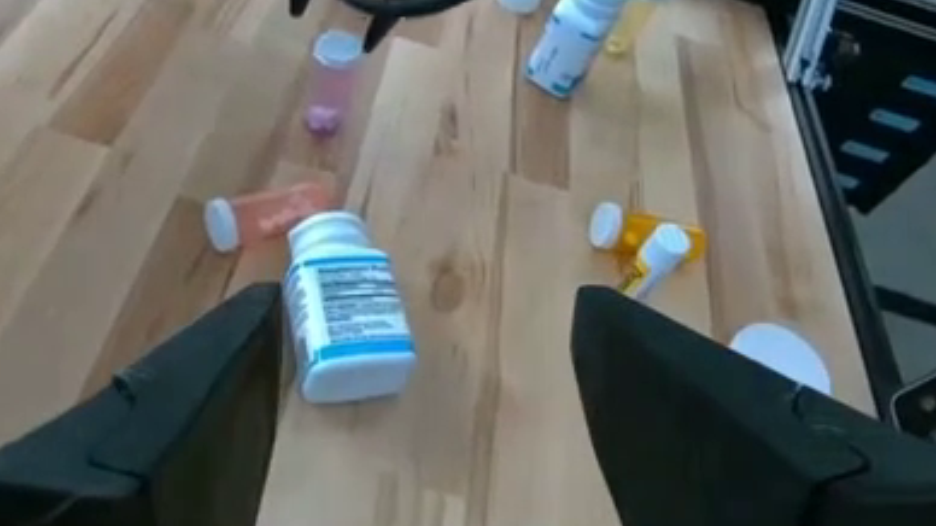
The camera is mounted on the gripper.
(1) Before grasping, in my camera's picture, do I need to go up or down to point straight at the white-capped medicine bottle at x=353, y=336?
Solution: Go down.
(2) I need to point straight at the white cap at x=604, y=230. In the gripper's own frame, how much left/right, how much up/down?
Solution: Go 12.4 cm right and 12.4 cm down.
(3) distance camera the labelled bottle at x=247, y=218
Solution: Depth: 40.5 cm.
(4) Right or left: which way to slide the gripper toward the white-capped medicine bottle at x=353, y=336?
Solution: Left.
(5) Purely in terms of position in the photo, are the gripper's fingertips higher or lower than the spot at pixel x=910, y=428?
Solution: In the photo, the gripper's fingertips appear higher than the spot at pixel x=910, y=428.
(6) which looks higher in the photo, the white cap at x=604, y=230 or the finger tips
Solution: In the photo, the white cap at x=604, y=230 appears higher than the finger tips.
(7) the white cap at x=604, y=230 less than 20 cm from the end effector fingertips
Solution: no
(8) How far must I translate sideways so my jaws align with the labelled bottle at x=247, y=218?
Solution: It comes to 7.5 cm left.
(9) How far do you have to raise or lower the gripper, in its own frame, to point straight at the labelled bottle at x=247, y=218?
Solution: You'd move 9.8 cm down.
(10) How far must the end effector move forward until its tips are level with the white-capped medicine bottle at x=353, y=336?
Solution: 20.2 cm from the fingertips.
